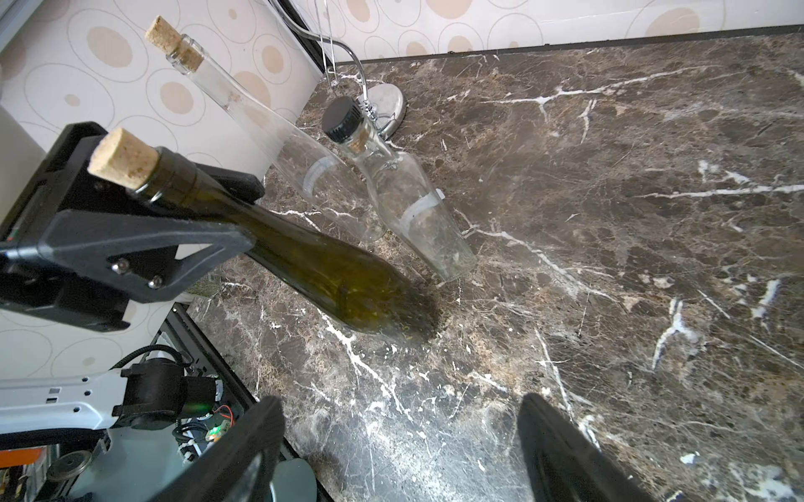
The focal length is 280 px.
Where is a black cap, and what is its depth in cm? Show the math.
Location: (341, 119)
Edge pixels: (325, 134), (356, 103)
Apparent span = √((356 − 325)² + (134 − 103)²) = 44 px
Real span ≈ 2.7 cm
Depth = focal length × real span ÷ apparent span = 280 × 2.7 ÷ 44 = 17.2 cm
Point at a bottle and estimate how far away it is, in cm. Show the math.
Location: (414, 213)
Edge pixels: (374, 204), (423, 171)
Apparent span = √((423 − 374)² + (204 − 171)²) = 59 px
Real span ≈ 5.0 cm
Depth = focal length × real span ÷ apparent span = 280 × 5.0 ÷ 59 = 23.7 cm
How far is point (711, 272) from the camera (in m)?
0.277
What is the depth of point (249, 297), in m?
0.586
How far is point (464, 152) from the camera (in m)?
0.466
